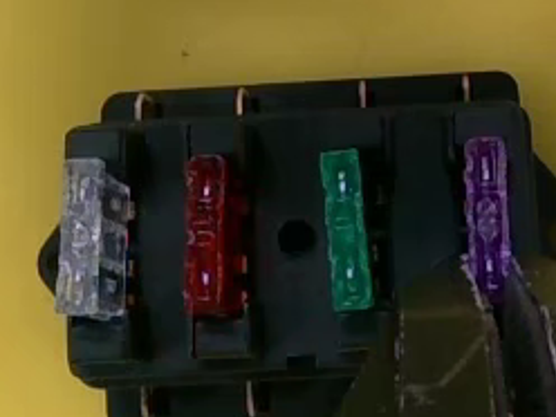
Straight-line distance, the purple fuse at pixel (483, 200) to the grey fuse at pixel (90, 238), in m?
Somewhere around 0.05 m.
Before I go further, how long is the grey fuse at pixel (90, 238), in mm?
About 19 mm, I think.
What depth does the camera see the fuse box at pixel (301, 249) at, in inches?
5 in or so.
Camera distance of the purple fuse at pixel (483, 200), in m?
About 0.10 m from the camera.
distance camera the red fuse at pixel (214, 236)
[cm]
The red fuse at pixel (214, 236) sits about 11 cm away.
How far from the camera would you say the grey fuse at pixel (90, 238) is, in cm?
Somewhere near 11 cm.
